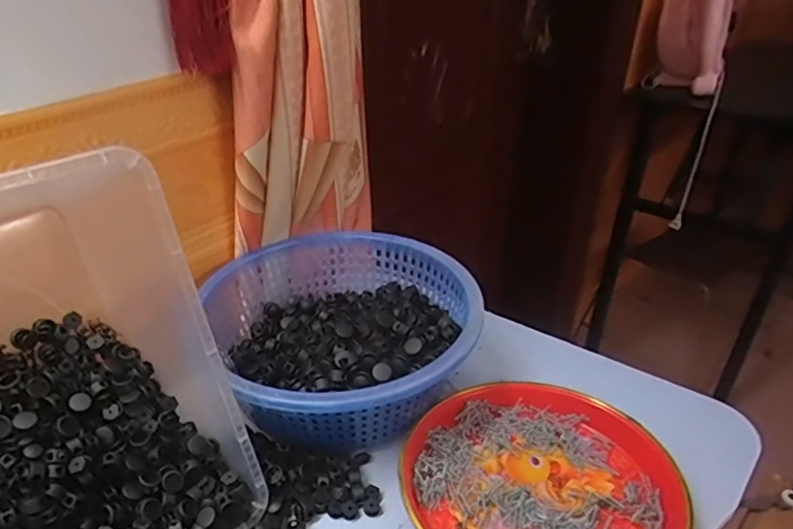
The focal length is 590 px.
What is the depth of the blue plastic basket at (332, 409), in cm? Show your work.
Endpoints: (203, 308), (485, 310)
True size ≈ 28.2 cm
Size in the image = √((485 - 203)² + (310 - 308)²) = 282 px
Distance from the camera = focal length × true size / size in the image = 590 × 28.2 / 282 = 59.0 cm
